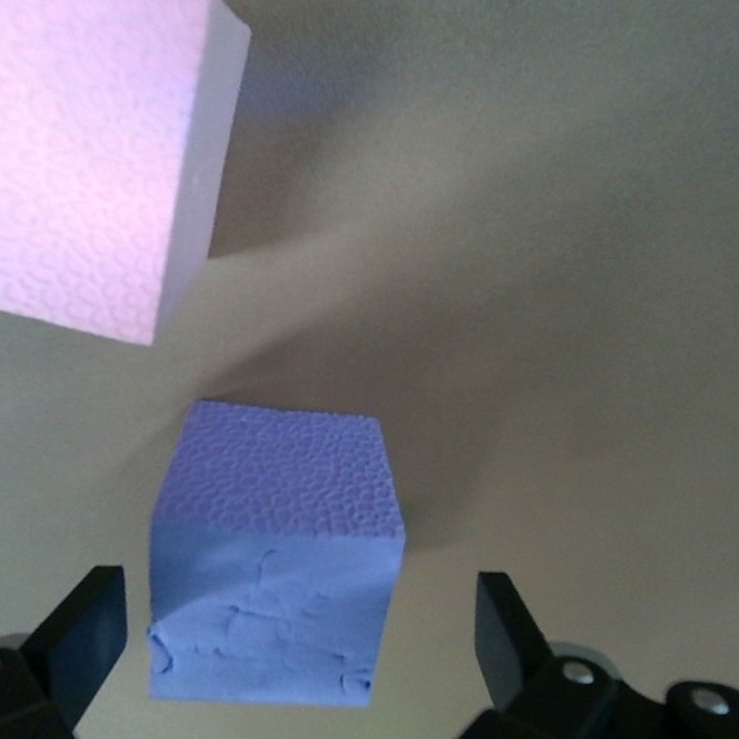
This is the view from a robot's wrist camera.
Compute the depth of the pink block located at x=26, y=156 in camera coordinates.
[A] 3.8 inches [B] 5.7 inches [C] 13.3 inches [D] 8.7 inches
[A]

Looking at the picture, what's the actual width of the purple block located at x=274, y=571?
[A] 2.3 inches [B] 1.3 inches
[A]

